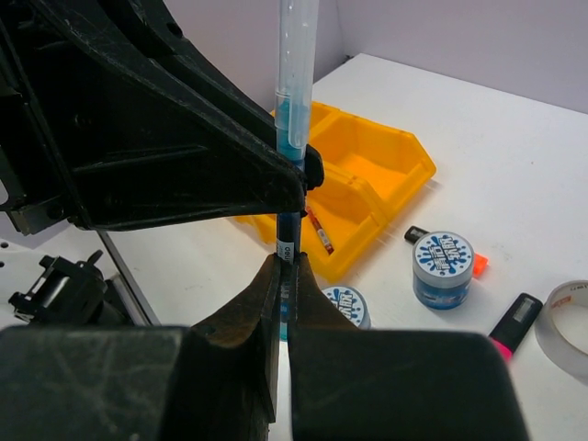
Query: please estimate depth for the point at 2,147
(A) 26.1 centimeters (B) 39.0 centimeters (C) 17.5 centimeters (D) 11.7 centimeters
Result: D
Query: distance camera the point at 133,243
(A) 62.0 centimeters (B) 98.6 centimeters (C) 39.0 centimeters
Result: A
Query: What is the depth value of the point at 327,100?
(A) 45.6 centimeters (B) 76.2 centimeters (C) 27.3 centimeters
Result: B
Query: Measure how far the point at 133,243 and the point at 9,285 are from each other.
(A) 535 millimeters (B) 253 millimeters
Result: B
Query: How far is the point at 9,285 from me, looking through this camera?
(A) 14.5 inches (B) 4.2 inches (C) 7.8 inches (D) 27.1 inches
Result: A
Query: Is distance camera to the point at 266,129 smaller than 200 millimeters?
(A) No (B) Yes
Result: B
